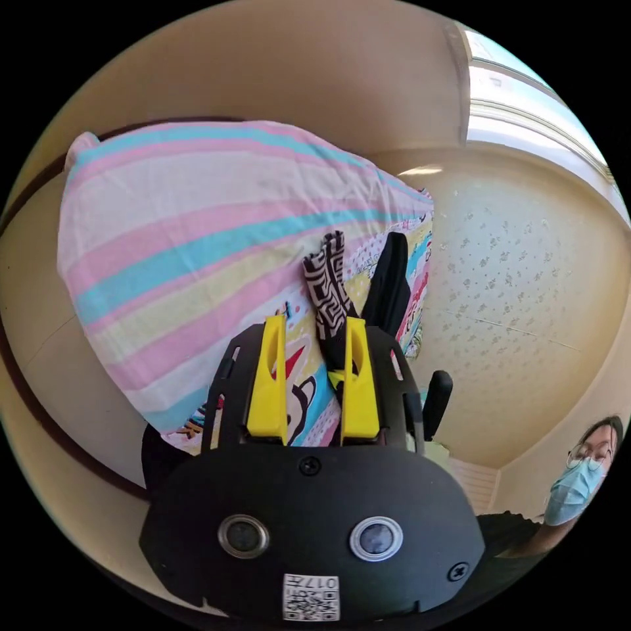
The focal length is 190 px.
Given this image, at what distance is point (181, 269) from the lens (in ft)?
0.387

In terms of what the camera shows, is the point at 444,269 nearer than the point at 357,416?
No

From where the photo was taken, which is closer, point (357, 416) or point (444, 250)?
point (357, 416)

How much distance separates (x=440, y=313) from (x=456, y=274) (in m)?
0.351

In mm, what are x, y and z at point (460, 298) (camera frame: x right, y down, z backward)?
(1073, -175, -1153)

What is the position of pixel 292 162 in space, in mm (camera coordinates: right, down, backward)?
(-30, -189, -171)

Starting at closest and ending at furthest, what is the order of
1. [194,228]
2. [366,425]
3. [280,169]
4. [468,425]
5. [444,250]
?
[366,425] → [194,228] → [280,169] → [444,250] → [468,425]

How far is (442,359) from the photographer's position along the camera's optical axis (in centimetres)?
146.7

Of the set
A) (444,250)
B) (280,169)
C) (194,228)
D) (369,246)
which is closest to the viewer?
(194,228)

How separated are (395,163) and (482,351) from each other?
1.609 meters

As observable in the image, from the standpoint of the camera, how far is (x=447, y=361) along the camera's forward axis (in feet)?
4.748

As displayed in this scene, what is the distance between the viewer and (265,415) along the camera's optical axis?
0.217 feet

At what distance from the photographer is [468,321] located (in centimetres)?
117.7

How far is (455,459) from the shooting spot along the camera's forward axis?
1921mm

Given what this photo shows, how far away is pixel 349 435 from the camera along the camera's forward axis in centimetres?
6.1

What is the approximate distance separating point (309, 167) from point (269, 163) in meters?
0.068

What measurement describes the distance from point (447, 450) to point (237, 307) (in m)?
3.124

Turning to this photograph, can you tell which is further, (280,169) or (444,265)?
(444,265)

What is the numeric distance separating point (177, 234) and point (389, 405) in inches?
6.91

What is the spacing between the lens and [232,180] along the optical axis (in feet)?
0.423

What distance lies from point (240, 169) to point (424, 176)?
1.367 m

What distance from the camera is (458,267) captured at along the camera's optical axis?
3.490ft

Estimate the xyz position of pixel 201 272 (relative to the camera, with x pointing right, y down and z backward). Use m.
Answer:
(-0.096, -0.041, -0.132)
